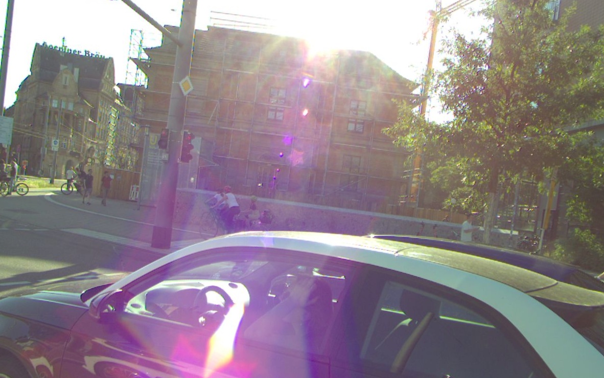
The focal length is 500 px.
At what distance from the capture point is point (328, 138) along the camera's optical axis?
3845 centimetres

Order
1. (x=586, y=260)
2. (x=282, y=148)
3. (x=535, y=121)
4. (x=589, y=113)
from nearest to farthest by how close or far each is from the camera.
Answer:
(x=589, y=113) < (x=535, y=121) < (x=586, y=260) < (x=282, y=148)

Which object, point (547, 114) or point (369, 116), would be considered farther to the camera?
point (369, 116)

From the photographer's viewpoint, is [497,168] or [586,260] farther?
[586,260]

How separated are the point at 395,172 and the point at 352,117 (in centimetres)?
517

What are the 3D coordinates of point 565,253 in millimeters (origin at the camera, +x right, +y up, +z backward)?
(12714, -3024, -25439)

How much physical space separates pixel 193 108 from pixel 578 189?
25.6 meters

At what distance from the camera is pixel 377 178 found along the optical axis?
1482 inches

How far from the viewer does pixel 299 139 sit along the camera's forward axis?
37.0 m

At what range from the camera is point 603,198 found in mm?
25716

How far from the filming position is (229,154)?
1494 inches

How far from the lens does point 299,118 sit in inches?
1484

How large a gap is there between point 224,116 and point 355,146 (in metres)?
10.1

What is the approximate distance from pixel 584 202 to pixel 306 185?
17.8 metres

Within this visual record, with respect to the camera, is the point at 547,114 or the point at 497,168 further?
the point at 497,168

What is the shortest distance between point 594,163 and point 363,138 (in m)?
29.2

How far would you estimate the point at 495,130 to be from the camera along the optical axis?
31.1 ft

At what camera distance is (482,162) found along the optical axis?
35.3 feet

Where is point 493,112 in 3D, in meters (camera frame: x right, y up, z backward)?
(3.36, 1.29, -9.25)

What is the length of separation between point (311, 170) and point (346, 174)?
263 centimetres

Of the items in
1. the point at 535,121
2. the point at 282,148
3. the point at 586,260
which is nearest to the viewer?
the point at 535,121

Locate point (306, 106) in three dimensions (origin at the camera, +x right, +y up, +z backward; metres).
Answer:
(0.31, 5.86, -37.75)

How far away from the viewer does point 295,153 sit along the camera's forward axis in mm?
37596
